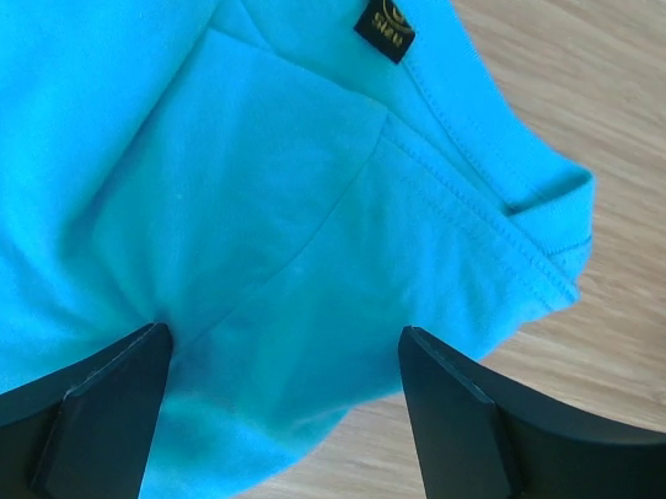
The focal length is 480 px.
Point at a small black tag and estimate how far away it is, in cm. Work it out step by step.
Location: (383, 26)
Opposite edges: (367, 7), (409, 44)
Span in pixels = √((409 - 367)² + (44 - 7)²) = 56 px
True span ≈ 1.6 cm
Depth = focal length · true span / span in pixels = 480 · 1.6 / 56 = 13.7 cm
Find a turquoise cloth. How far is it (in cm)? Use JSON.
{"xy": [198, 157], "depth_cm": 13.9}
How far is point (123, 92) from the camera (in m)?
0.129
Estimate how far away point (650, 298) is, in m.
0.180
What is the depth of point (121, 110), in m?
0.130
